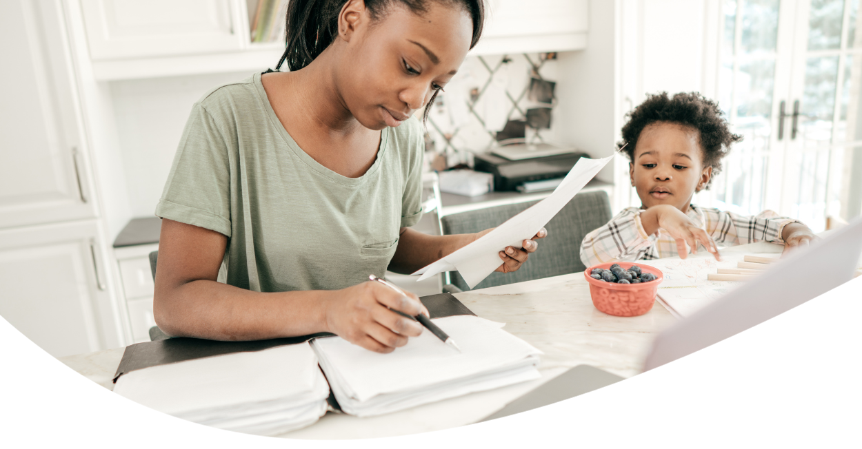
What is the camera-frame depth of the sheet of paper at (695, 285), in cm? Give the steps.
Edges: (638, 262), (741, 258)
Real size parallel to the image plane ≈ 16.2 cm
Apparent size = sqrt((741 - 638)^2 + (262 - 258)^2) = 103 px
Focal length ≈ 520 px
Depth = focal length * real size / apparent size = 520 * 16.2 / 103 = 81.8 cm
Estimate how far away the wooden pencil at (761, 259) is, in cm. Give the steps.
Edges: (743, 258), (777, 261)
Real size parallel to the image plane ≈ 5.8 cm
Apparent size = sqrt((777 - 743)^2 + (261 - 258)^2) = 34 px
Depth = focal length * real size / apparent size = 520 * 5.8 / 34 = 88.7 cm
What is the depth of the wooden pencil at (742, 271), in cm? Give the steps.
Edges: (717, 270), (761, 272)
Real size parallel to the image plane ≈ 7.1 cm
Apparent size = sqrt((761 - 717)^2 + (272 - 270)^2) = 44 px
Depth = focal length * real size / apparent size = 520 * 7.1 / 44 = 83.9 cm
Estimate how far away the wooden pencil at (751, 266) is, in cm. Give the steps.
Edges: (737, 264), (768, 267)
Real size parallel to the image plane ≈ 5.3 cm
Apparent size = sqrt((768 - 737)^2 + (267 - 264)^2) = 31 px
Depth = focal length * real size / apparent size = 520 * 5.3 / 31 = 88.9 cm
